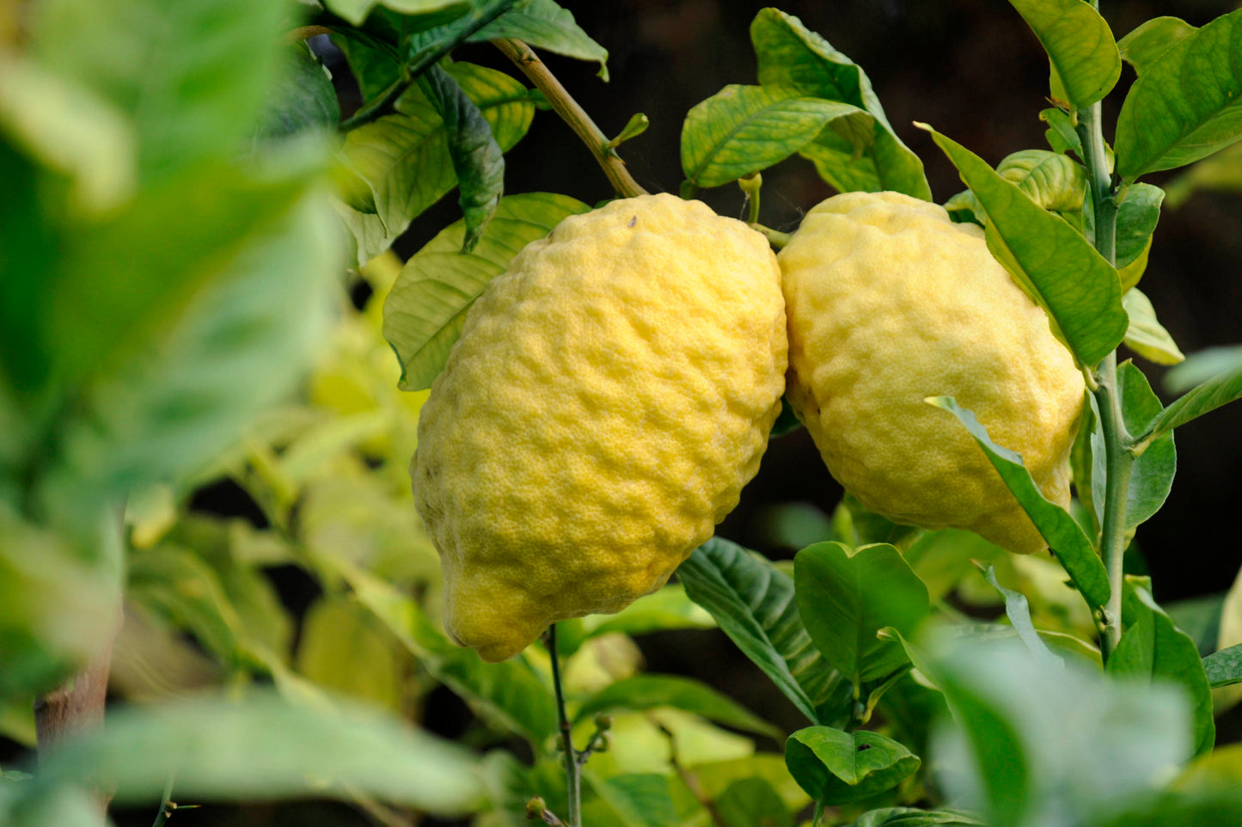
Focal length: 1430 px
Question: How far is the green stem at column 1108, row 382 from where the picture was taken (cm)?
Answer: Approx. 47 cm.

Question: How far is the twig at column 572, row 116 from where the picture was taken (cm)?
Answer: Approx. 51 cm.

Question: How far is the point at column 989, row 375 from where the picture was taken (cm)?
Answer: Approx. 44 cm.

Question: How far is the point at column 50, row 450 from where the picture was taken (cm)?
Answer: Approx. 27 cm.

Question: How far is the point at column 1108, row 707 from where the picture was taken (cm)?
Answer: Approx. 29 cm.

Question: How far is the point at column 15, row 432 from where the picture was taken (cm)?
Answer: Approx. 26 cm.

